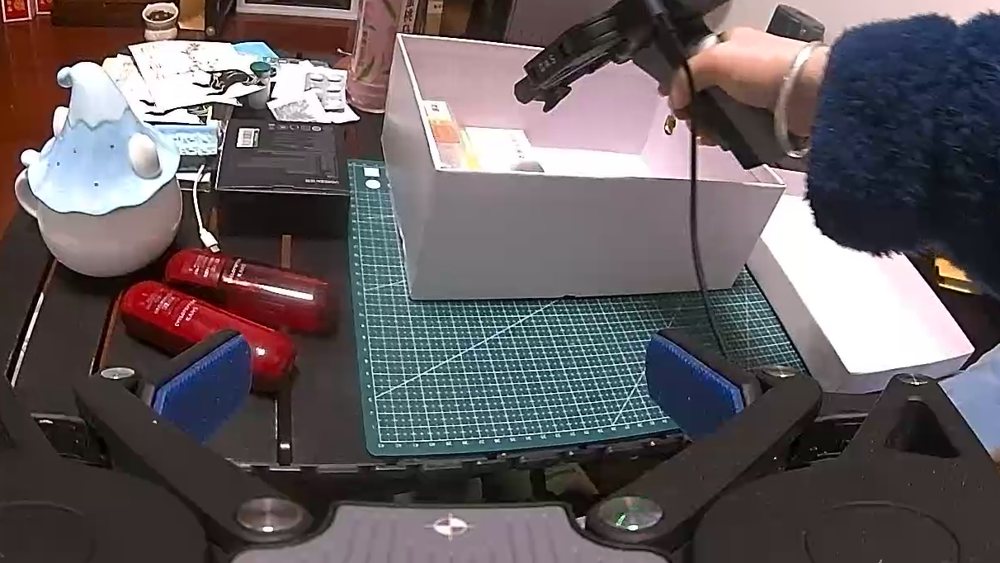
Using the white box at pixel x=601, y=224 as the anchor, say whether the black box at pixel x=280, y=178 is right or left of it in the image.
Left
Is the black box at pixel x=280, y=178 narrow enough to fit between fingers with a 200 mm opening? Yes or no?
Yes
